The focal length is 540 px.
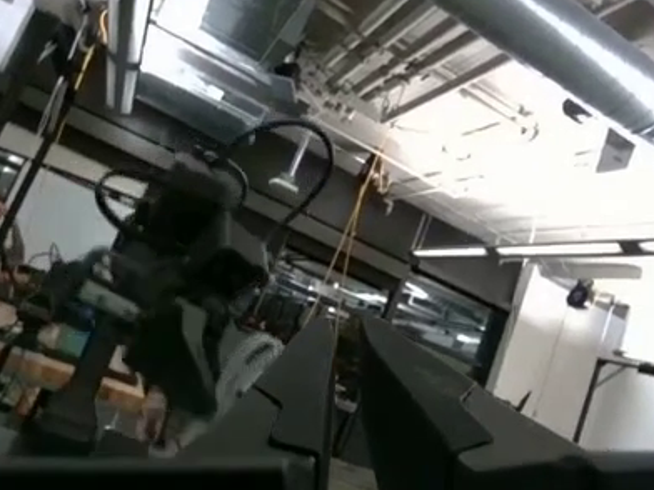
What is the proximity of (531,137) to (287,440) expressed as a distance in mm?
3704

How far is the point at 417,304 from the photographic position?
199.75 inches

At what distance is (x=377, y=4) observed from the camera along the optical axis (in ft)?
9.277

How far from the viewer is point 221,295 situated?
1.273 ft

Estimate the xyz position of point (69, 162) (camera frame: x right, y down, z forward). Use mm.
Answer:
(-2233, -715, 4593)

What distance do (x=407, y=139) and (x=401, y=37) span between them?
1.052 m

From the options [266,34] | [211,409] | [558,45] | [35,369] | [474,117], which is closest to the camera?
[211,409]

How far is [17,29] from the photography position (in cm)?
378.8

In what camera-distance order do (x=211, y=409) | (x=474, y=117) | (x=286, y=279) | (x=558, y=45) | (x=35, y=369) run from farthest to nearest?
(x=286, y=279)
(x=474, y=117)
(x=558, y=45)
(x=35, y=369)
(x=211, y=409)

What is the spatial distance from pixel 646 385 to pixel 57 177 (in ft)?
15.702

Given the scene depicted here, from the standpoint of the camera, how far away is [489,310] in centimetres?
521.8

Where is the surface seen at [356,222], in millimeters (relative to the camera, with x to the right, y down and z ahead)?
(262, -206, 5003)

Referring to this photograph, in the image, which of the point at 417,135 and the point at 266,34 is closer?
the point at 266,34

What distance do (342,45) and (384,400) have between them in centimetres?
343.2

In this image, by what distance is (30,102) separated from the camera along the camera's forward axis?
4.477 metres

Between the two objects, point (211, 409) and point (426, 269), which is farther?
point (426, 269)

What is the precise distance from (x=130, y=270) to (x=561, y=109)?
3.187 m

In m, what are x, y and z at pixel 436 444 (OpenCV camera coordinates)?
(0.012, 0.023, 0.062)

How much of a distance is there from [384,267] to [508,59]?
2.498 meters

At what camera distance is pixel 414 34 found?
9.673ft

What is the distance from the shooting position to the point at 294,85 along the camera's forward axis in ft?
11.216

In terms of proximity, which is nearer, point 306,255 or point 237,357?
point 237,357

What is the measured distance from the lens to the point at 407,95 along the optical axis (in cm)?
356.2
